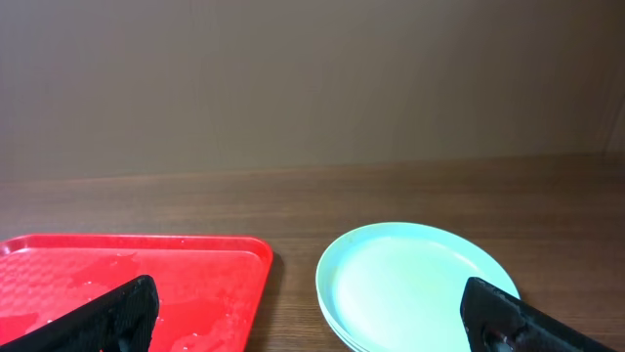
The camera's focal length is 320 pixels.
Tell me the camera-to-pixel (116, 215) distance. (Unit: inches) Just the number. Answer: 20.3
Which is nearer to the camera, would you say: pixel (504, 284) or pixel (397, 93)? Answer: pixel (504, 284)
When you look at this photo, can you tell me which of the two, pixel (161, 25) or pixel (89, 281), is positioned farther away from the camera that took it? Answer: pixel (161, 25)
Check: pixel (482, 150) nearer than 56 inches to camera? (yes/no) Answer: yes
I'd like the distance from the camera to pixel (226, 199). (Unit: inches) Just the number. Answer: 21.0
